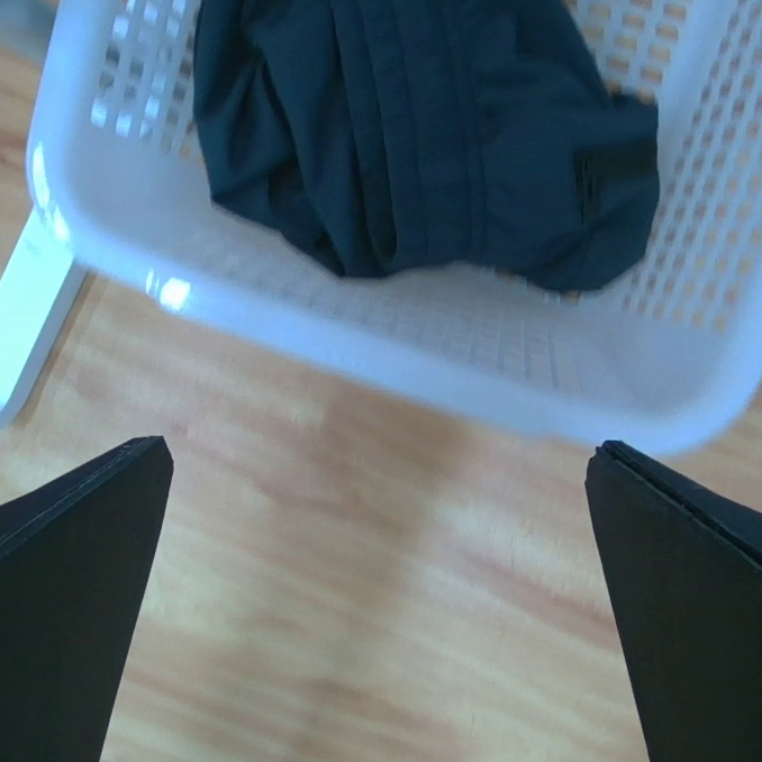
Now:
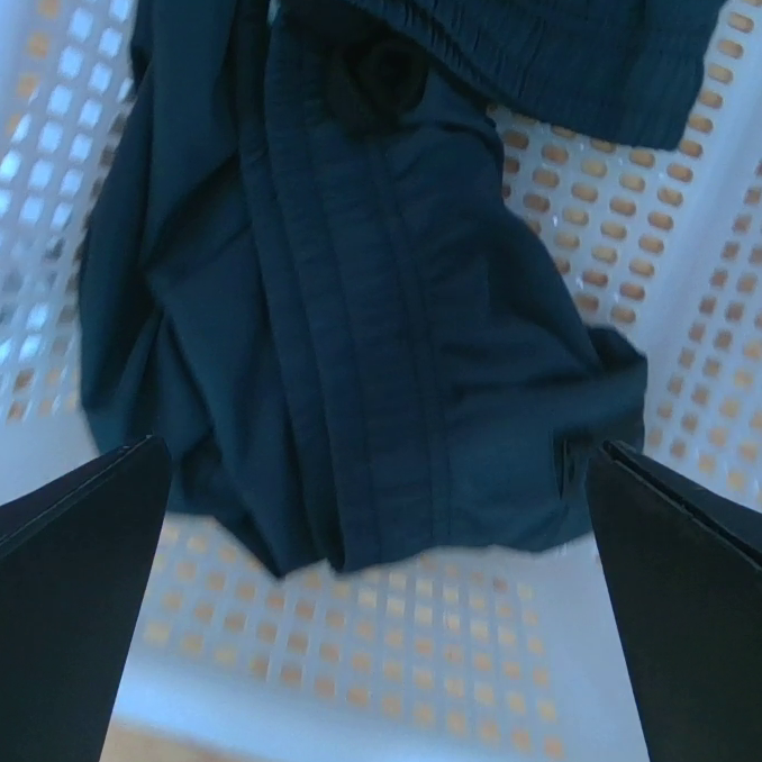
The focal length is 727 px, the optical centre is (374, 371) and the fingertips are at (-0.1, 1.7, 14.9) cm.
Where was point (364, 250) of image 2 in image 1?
[416, 4]
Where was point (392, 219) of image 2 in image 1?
out of view
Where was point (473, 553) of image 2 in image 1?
[503, 278]
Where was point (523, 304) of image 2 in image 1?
[544, 44]
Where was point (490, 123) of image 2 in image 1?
out of view
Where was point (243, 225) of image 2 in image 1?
out of view
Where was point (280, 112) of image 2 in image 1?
out of view
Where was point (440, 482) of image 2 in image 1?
[476, 189]
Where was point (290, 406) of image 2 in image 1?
[356, 137]
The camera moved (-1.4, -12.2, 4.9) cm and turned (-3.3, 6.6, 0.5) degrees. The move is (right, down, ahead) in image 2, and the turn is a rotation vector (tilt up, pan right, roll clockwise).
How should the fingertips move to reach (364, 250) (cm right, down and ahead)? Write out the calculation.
In image 1: (416, 4)
Lens distortion: small
With the camera's turn undone = (416, 4) rotated by (3.3, -6.6, -0.5) degrees = (329, -50)
Parallax in y = -50 - 250 = -300 px
Pixels from centre = -50 - 371 = -421 px
Depth = (focal length * move down - pixels from centre * move ahead) / parallax = (727 * (-12.2) - (-421) * 4.9) / (-300) = (-8869.4 - (-2062.9)) / (-300) = -6806.5 / (-300) = 22.7 cm
Right of the camera = (x - centre x) * depth / focal length = (364 - 374) * 22.7 / 727 = -0.3 cm
Down from the camera = (y - centre y) * depth / focal length = (250 - 371) * 22.7 / 727 = -3.8 cm
Offset = (right, down, depth) - fingertips = (-0.3, -3.8, 22.7) - (-0.1, 1.7, 14.9) = (-0.2, -5.5, 7.8) cm
Between the fingers? no
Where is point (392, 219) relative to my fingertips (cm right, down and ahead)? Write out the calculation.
In image 1: out of view, so can't triangulate
Depth ≈ 22.7 cm
Right of the camera = (x - centre x) * depth / focal length = (392 - 374) * 22.7 / 727 = 0.6 cm
Down from the camera = (y - centre y) * depth / focal length = (219 - 371) * 22.7 / 727 = -4.7 cm
Offset = (right, down, depth) - fingertips = (0.6, -4.7, 22.7) - (-0.1, 1.7, 14.9) = (0.7, -6.4, 7.8) cm
Between the fingers? no
